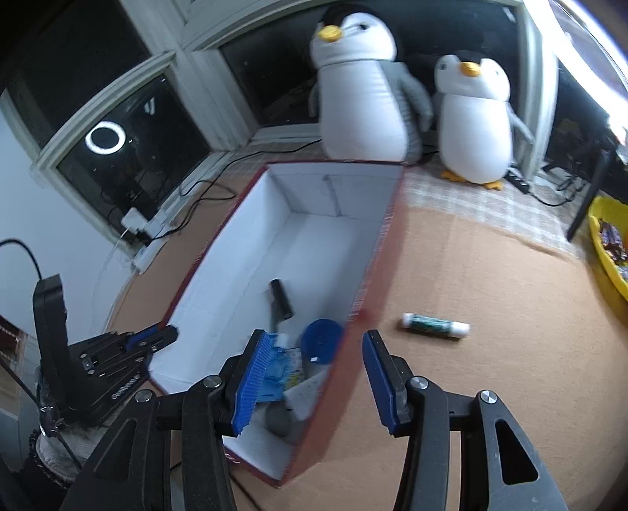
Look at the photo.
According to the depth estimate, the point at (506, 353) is 188 mm from the camera.
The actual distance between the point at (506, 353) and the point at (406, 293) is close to 139 mm.
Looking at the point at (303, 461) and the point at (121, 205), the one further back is the point at (121, 205).
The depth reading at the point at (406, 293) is 262 mm.
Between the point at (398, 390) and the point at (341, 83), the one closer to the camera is the point at (398, 390).
